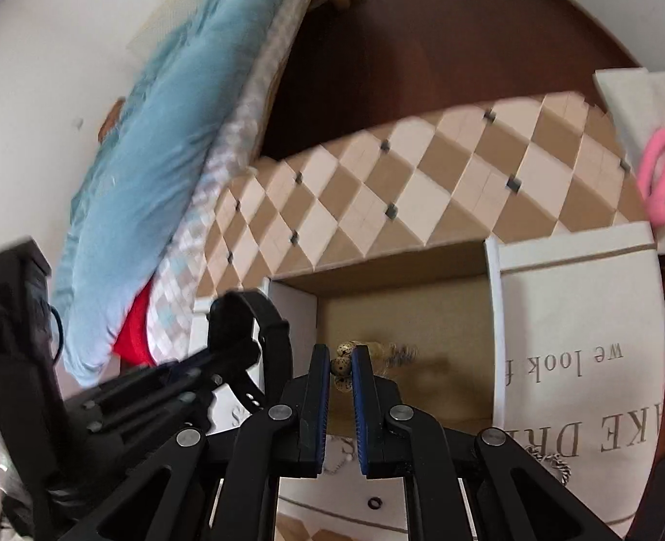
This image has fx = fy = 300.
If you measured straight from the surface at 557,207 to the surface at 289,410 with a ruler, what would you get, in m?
0.247 meters

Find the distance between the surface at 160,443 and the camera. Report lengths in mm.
88 millimeters

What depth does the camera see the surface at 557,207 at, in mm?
192 millimeters

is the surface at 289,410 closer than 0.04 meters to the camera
no

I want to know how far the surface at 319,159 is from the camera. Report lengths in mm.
360 millimeters

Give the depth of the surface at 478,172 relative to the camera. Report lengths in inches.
9.4 inches

